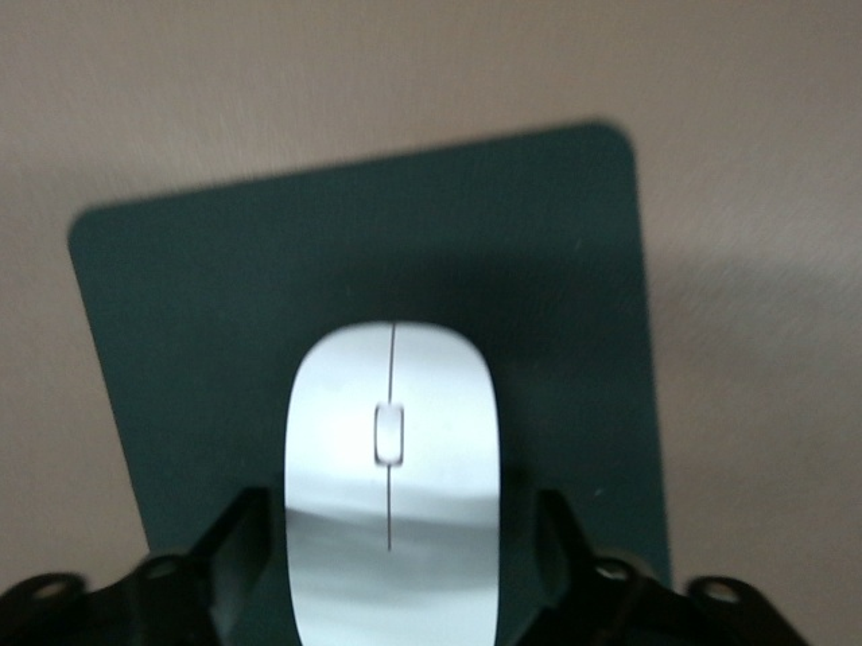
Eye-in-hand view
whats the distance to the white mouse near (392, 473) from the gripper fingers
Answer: Something like 4.7 cm.
